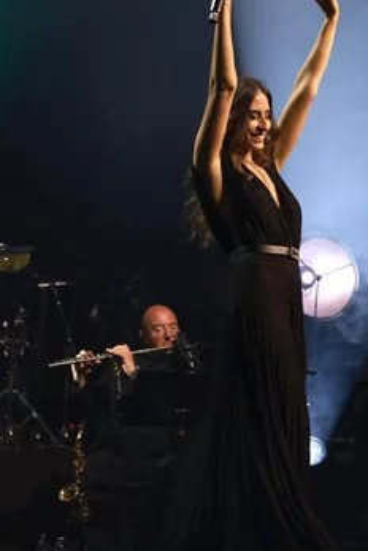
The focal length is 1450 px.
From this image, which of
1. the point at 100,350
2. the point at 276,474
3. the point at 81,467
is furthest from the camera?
the point at 100,350

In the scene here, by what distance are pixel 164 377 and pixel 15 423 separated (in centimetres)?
126

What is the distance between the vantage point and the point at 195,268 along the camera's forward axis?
9374 millimetres

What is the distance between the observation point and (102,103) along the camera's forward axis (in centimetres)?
927

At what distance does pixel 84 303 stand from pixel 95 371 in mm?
1696

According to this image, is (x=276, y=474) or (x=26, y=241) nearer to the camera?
(x=276, y=474)

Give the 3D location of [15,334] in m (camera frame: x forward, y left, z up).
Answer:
(8.82, 1.01, -0.35)

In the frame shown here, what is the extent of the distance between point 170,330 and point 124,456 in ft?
2.42

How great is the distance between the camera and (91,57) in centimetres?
913

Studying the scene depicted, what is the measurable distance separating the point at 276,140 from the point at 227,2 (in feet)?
2.07

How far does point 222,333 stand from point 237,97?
0.68 meters

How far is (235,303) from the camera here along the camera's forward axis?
13.2 ft

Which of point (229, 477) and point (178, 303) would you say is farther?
point (178, 303)

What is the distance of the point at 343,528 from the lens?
7.60m

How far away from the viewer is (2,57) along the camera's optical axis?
9.18 meters

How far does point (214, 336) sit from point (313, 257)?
1908mm

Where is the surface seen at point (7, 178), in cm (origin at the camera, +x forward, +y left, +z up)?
(980, 119, 66)

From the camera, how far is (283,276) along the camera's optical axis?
4.04m

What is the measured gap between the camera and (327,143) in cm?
758

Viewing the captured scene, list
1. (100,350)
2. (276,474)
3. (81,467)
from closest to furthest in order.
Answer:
(276,474)
(81,467)
(100,350)

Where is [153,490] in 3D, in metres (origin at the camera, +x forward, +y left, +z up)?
(7.48, 0.15, -1.08)

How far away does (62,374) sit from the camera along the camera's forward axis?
917 cm
